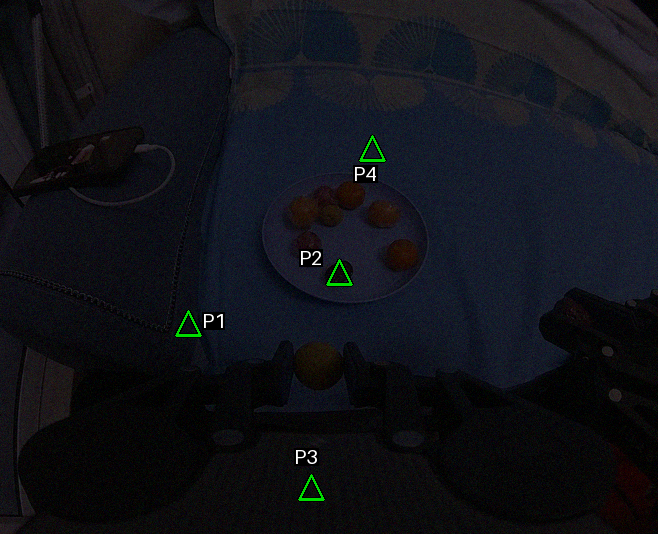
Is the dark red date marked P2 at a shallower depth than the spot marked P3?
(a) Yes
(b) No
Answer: b
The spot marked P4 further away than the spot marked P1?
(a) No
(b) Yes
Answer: b
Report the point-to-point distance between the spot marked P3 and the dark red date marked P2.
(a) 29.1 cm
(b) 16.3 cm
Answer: a
